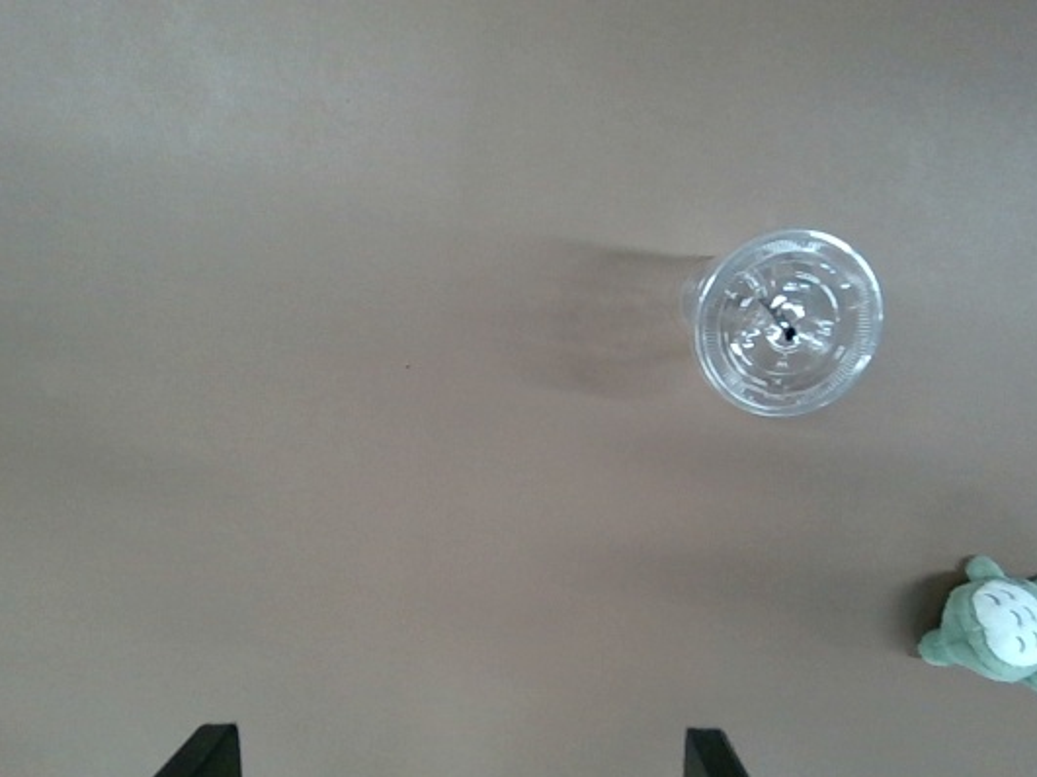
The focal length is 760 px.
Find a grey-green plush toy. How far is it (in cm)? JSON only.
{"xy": [1008, 629], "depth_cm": 54.3}
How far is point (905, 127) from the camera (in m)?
0.50
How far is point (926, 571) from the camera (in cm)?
59.7
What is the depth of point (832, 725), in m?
0.64
